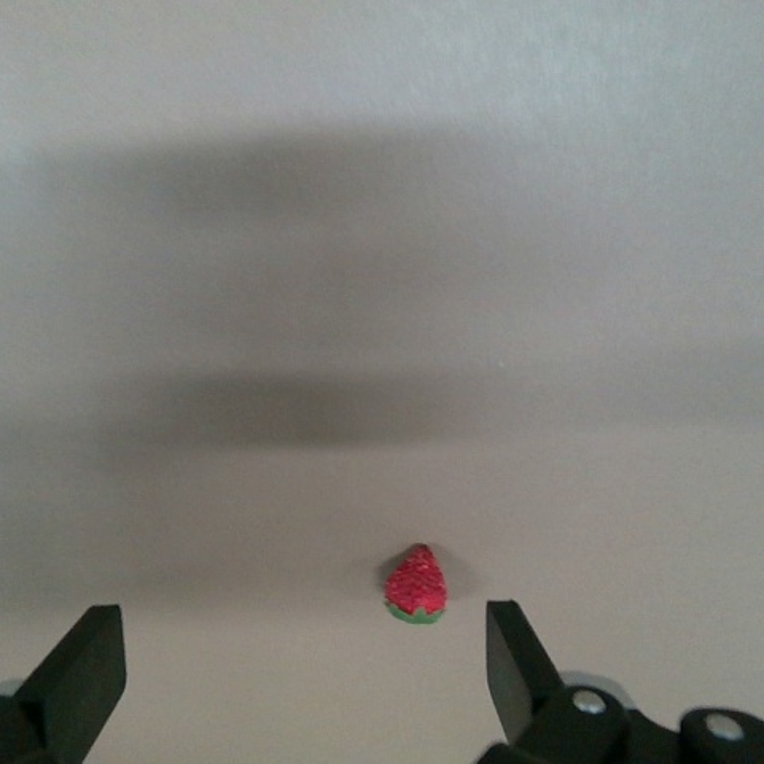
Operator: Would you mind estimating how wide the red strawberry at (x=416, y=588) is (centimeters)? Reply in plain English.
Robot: 2.9 centimetres wide.
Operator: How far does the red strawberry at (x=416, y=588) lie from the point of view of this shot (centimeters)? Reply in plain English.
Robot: I'd estimate 30.0 centimetres.
